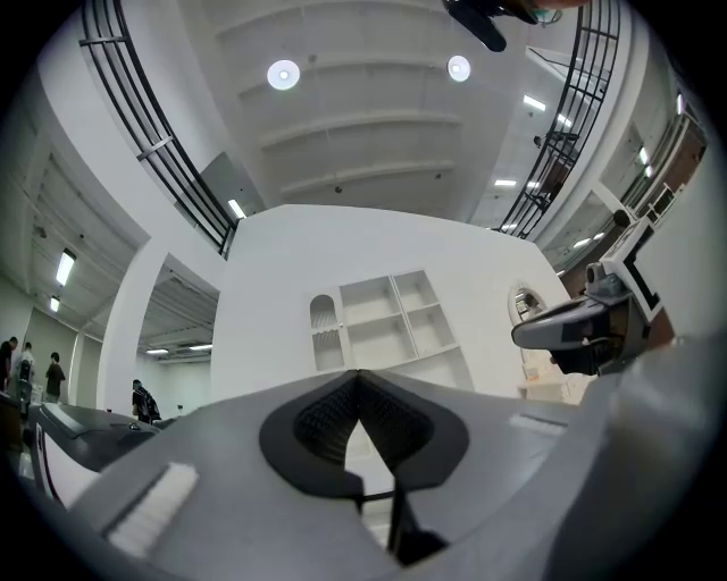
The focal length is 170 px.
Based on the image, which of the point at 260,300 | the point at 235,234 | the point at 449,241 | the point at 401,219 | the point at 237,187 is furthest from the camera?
the point at 237,187

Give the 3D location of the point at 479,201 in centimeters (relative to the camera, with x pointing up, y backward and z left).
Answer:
(313.6, -505.4, -432.9)

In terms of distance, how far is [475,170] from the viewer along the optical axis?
432.5 cm

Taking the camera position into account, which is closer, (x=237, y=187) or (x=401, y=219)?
(x=401, y=219)

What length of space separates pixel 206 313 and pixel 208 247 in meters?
1.505

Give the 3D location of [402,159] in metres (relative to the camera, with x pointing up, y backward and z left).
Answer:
(3.700, -4.163, -1.229)

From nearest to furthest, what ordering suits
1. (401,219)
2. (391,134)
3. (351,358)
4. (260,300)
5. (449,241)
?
(351,358) → (260,300) → (449,241) → (401,219) → (391,134)

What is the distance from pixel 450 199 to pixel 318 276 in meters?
6.218

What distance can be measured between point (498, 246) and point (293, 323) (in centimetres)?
236.9

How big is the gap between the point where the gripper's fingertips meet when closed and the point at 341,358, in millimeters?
1001

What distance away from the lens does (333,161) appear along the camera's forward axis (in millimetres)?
3970

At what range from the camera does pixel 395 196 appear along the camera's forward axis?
16.806ft

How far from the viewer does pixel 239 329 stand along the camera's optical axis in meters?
1.436

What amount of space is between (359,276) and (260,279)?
1.066m

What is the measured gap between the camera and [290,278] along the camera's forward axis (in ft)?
5.433

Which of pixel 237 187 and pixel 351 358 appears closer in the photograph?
pixel 351 358

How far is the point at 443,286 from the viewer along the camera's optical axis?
1.477m

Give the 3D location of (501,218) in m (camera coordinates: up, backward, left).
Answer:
(2.580, -5.012, -5.229)

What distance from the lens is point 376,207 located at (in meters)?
5.370

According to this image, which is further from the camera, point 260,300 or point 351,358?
point 260,300

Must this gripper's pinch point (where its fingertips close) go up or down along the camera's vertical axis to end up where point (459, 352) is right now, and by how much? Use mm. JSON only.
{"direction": "down", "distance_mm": 381}

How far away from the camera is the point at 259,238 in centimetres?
203.6

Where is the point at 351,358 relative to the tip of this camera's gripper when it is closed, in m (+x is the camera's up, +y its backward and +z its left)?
(-0.382, -0.908, 0.059)

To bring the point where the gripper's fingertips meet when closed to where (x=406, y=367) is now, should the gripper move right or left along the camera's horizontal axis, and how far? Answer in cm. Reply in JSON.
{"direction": "right", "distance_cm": 34.1}

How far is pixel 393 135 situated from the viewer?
356.6cm

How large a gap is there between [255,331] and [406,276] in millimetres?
1427

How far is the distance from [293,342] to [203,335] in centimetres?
326.2
